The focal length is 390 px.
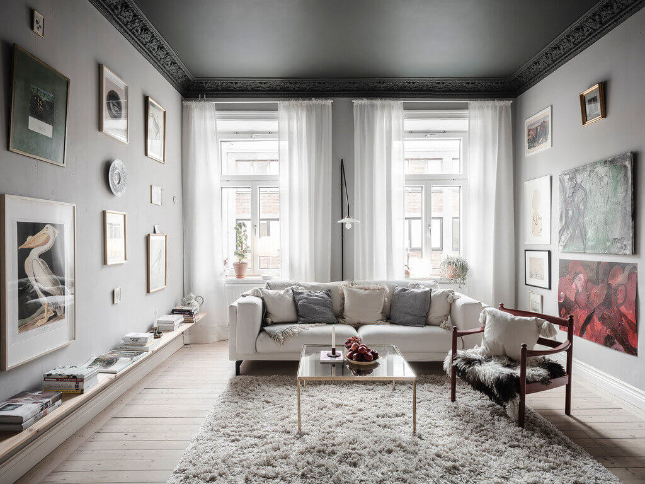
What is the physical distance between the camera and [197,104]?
16.1 ft

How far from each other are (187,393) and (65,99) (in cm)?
241

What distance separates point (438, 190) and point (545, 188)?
1309 mm

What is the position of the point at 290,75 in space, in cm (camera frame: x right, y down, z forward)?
(-39, -200, 468)

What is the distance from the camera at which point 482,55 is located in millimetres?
4168

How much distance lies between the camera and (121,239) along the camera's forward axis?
3359 mm

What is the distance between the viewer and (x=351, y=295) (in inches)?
160

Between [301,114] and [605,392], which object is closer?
[605,392]

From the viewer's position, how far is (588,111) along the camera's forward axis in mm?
3557

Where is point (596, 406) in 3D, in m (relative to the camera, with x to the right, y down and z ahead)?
(2.14, 1.28, 3.02)

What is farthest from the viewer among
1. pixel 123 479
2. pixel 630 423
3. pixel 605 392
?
pixel 605 392

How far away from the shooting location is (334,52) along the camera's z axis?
4078 mm

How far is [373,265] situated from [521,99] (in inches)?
108

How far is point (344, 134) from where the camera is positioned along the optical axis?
4938 millimetres

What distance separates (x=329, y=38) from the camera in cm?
378

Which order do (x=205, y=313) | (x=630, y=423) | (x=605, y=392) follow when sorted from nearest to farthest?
(x=630, y=423), (x=605, y=392), (x=205, y=313)

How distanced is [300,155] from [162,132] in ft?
5.27

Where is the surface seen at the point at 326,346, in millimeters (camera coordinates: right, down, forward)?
(34, 869, 3213)

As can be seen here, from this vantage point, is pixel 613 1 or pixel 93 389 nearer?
pixel 93 389

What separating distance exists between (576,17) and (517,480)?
3.72 m

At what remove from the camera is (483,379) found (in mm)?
2602

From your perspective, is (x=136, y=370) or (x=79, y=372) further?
(x=136, y=370)

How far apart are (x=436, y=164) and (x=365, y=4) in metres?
2.51
